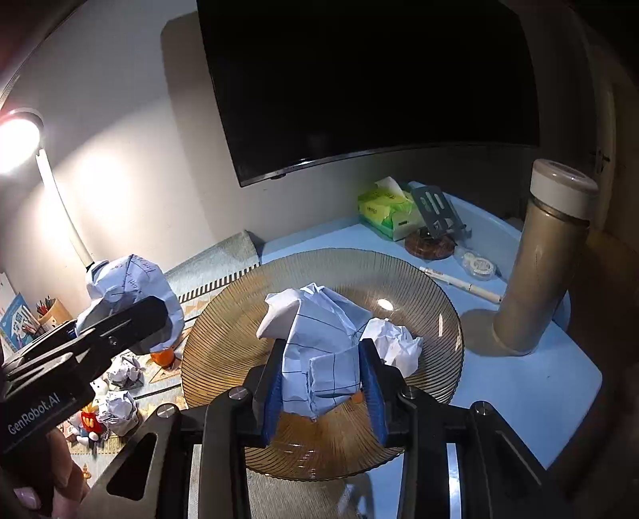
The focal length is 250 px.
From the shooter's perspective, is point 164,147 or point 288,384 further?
point 164,147

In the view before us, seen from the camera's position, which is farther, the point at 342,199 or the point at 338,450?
the point at 342,199

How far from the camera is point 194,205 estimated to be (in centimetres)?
43.2

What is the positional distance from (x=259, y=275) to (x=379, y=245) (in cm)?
23.8

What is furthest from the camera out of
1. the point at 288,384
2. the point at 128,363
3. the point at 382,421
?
the point at 128,363

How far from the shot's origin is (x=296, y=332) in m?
0.10

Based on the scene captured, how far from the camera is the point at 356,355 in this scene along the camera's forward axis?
0.368ft

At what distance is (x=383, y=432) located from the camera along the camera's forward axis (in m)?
0.07

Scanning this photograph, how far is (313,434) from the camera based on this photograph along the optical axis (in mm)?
195

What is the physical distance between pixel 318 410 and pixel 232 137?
1.209ft

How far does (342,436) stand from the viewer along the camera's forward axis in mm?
187

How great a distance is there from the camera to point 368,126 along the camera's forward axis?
1.170 ft

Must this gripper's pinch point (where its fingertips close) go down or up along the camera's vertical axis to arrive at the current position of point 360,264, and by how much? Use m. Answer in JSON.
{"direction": "up", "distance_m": 0.061}

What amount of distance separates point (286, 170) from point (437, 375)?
0.35 m

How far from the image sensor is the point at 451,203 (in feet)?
1.22

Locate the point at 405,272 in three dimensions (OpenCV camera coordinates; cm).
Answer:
(9.8, -1.2, 27.8)

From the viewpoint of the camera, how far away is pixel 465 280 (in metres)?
0.33

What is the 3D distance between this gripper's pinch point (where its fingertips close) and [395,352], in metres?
0.10

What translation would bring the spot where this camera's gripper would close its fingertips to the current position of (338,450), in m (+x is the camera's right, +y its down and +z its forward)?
(0.012, 0.101, 0.039)

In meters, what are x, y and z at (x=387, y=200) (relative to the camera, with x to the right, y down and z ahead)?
(0.130, -0.164, 0.458)

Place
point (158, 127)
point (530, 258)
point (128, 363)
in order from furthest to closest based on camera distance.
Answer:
point (158, 127), point (128, 363), point (530, 258)

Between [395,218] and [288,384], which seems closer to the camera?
[288,384]

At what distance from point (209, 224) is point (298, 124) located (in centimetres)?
27.3

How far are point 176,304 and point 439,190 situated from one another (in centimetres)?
42.0

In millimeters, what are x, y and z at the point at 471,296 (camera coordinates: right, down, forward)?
(214, 19, 306)

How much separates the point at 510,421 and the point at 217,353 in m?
0.33

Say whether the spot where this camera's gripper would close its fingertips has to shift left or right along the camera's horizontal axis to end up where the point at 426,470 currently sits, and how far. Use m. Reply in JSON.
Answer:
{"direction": "right", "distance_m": 0.025}
